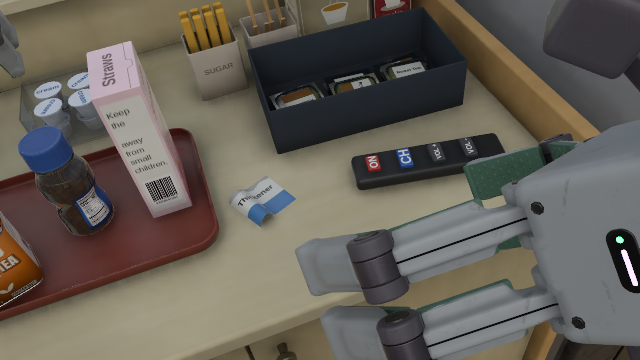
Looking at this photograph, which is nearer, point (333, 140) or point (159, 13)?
point (333, 140)

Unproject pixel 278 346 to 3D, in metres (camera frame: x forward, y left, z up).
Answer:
(0.628, 0.048, -0.193)

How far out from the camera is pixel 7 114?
0.858m

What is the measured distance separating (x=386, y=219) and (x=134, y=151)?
29.6cm

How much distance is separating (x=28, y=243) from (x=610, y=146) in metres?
0.677

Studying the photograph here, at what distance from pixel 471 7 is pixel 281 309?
63.6 centimetres

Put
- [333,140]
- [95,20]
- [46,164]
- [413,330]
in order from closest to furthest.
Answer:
[413,330] → [46,164] → [333,140] → [95,20]

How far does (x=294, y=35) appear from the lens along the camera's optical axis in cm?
80.1

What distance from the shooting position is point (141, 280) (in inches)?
24.26

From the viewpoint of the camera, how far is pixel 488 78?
77.4 centimetres

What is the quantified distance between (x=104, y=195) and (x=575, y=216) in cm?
60.8

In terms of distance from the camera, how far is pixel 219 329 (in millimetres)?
564

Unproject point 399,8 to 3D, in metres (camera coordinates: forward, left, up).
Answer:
(0.910, -0.134, 0.289)

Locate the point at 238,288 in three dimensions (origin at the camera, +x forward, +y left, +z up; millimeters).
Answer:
(596, 90, -120)

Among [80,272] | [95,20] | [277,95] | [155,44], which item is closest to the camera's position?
[80,272]

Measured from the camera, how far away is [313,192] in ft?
2.229

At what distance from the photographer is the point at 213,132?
0.777m

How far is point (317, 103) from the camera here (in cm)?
68.7

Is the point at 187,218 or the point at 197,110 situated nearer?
the point at 187,218

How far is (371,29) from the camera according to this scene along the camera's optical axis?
807mm

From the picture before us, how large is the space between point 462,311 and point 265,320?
41.0 centimetres

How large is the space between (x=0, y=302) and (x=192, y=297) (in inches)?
8.46

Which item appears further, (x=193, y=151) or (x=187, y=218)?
(x=193, y=151)
